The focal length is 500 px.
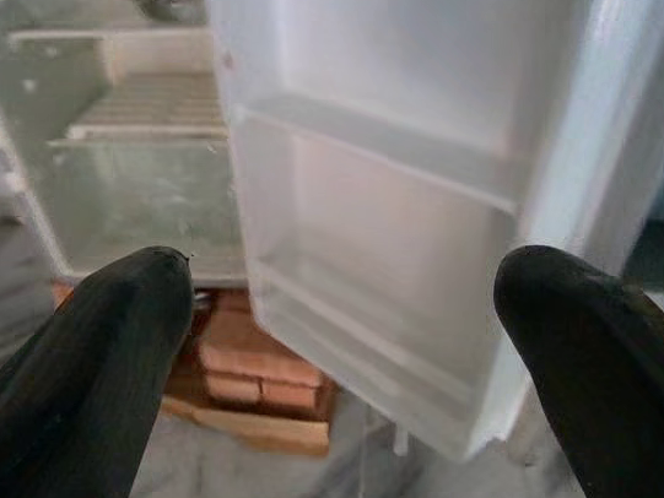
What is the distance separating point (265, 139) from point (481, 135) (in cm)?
25.2

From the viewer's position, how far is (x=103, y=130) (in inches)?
31.38

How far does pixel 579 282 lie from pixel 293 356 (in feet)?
2.493

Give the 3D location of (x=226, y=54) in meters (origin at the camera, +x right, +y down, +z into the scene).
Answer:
(-0.107, -0.197, 0.496)

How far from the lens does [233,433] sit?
89.4cm

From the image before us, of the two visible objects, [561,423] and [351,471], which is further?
[351,471]

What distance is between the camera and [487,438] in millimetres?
566

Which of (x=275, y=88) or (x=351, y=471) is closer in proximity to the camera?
(x=275, y=88)

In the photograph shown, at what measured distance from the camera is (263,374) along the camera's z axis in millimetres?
839

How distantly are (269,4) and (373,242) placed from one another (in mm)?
287

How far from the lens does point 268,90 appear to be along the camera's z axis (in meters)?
0.543

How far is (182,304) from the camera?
95mm

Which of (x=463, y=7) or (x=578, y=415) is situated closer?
(x=578, y=415)

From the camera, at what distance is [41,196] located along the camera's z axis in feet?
2.620

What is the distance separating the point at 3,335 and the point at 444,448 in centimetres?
99.7

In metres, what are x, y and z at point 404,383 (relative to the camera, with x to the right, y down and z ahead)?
(0.081, 0.151, 0.570)

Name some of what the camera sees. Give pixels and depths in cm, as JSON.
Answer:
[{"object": "door shelves", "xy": [382, 145], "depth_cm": 45.6}, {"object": "metal bowl", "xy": [167, 1], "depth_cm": 72.5}]

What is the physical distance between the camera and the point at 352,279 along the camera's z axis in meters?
0.672
